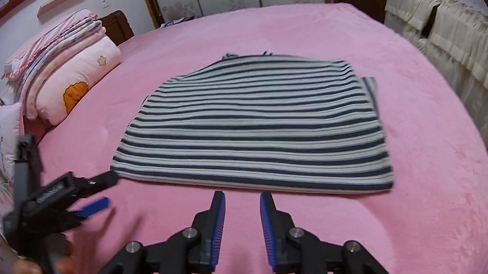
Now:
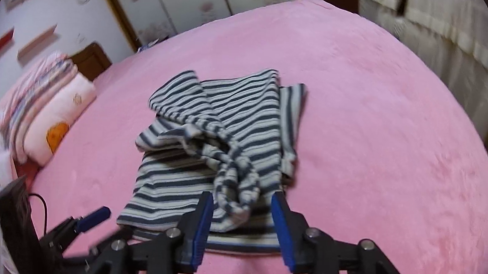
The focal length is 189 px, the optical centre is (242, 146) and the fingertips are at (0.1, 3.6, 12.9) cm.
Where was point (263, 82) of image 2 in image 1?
[342, 69]
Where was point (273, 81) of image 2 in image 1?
[350, 70]
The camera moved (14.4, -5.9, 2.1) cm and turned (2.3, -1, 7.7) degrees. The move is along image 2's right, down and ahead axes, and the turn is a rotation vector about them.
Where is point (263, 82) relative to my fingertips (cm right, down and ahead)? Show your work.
Same point in image 1: (342, 69)
Lens distortion: too large to triangulate
Depth by eye: about 29.9 cm
Right of the camera: about 3.5 cm
Down from the camera: about -10.5 cm
Offset = (right, down, depth) - fingertips = (3.5, -10.5, 29.9) - (0.1, 3.6, 12.9) = (3.4, -14.1, 17.0) cm
If I closed now, would that point be between the fingertips? no
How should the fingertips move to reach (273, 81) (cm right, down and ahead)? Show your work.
Same point in image 1: (350, 70)
Lens distortion: too large to triangulate
Depth by eye: about 28.7 cm
Right of the camera: about 4.9 cm
Down from the camera: about -10.3 cm
Offset = (right, down, depth) - fingertips = (4.9, -10.3, 28.7) - (0.1, 3.6, 12.9) = (4.8, -13.9, 15.8) cm
If I closed now, would that point be between the fingertips? no
